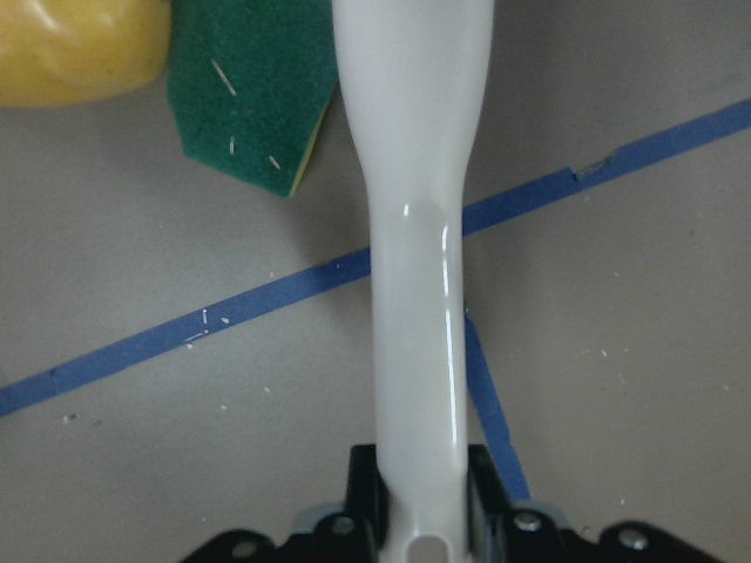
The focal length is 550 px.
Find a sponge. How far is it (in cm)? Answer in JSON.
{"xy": [251, 76], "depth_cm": 17.0}
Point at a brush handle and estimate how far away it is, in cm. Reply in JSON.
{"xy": [411, 55], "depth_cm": 13.1}
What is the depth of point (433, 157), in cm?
13.5
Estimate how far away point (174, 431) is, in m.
0.201
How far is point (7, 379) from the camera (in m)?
0.190
